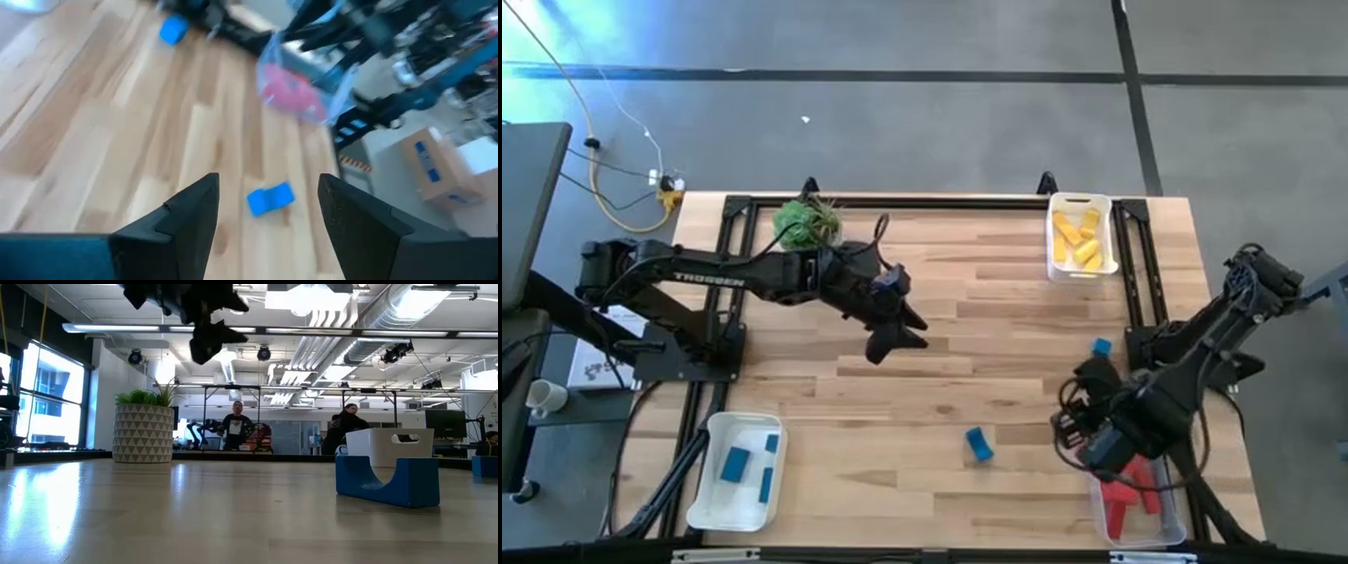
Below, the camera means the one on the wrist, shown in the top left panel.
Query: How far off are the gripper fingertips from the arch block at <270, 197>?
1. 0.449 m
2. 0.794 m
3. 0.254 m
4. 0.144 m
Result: 3
